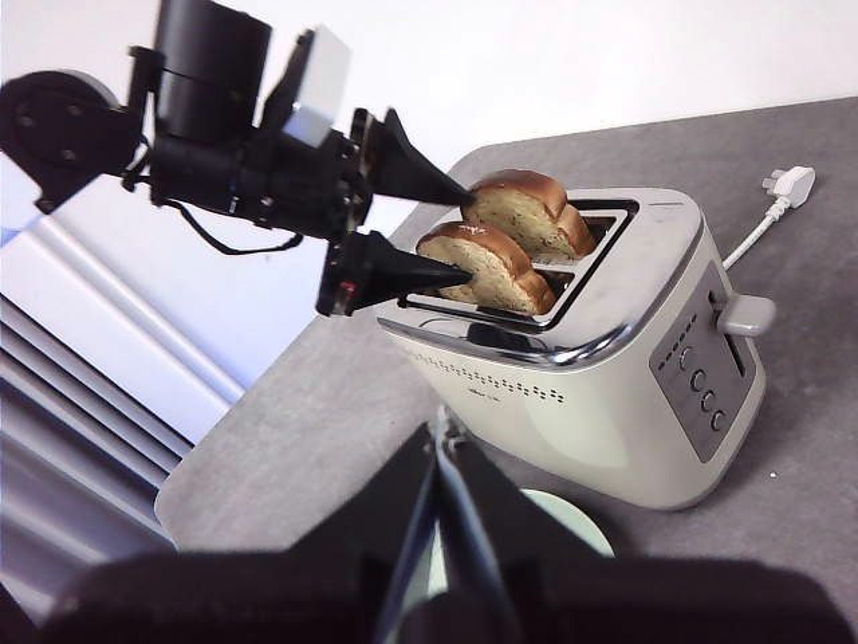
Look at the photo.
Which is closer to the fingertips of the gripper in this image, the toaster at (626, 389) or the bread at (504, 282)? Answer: the toaster
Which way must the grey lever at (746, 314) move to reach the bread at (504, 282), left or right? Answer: left
